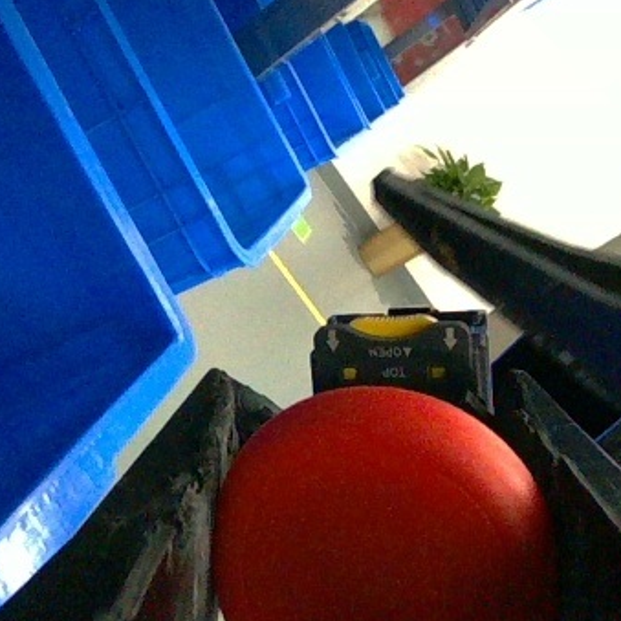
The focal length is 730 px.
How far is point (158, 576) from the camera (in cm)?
6.5
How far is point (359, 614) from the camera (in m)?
0.074
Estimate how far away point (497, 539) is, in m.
0.074
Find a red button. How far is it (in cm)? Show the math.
Location: (380, 537)
Edges: (217, 525), (548, 525)
Span in the image = 548 - 217 = 331 px
Real span ~ 3.5 cm
Depth = focal length * real span / span in the image = 730 * 3.5 / 331 = 7.7 cm
